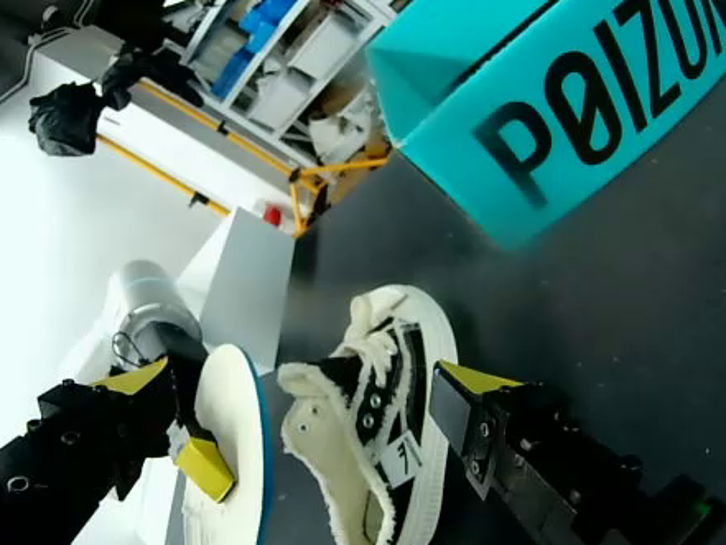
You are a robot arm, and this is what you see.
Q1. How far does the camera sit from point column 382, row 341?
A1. It's roughly 11.1in from the lens.

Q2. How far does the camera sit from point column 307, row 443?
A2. It's roughly 10.4in from the lens.

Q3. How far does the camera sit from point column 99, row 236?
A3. It's roughly 55.6in from the lens.

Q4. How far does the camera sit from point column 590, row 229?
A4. It's roughly 9.6in from the lens.

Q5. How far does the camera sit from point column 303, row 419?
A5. It's roughly 10.8in from the lens.

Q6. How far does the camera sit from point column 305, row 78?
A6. It's roughly 78.8in from the lens.

